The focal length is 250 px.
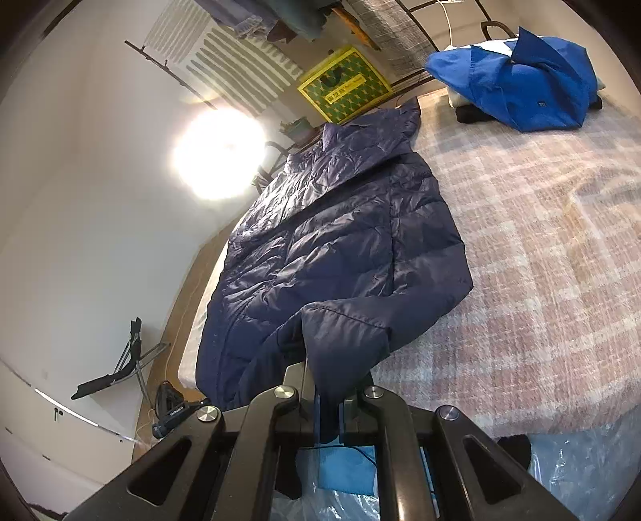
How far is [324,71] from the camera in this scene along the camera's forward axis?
78.6cm

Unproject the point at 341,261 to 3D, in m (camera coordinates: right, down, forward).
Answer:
(0.022, -0.018, 0.281)

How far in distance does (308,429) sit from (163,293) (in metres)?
2.969

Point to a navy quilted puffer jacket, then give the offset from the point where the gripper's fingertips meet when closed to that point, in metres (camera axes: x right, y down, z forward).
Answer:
(340, 241), offset (0.022, -0.080, 0.168)

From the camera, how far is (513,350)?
0.425 ft

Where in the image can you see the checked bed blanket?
(541, 261)

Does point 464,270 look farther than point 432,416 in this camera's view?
Yes

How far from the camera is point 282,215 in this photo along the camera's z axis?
0.474 meters

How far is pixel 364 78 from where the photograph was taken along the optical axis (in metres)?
0.783

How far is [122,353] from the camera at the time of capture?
1802 millimetres

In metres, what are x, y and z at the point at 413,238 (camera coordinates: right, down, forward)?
(0.086, -0.037, 0.221)

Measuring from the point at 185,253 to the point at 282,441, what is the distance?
320.8 centimetres

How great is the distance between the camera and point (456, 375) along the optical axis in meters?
0.151

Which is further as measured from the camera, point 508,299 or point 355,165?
point 355,165

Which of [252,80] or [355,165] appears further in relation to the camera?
[252,80]

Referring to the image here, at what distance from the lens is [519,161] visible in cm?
19.1

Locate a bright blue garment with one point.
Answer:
(520, 79)

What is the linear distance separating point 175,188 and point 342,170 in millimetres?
2519

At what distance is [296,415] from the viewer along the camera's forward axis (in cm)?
7.2

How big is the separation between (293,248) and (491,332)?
0.975 ft
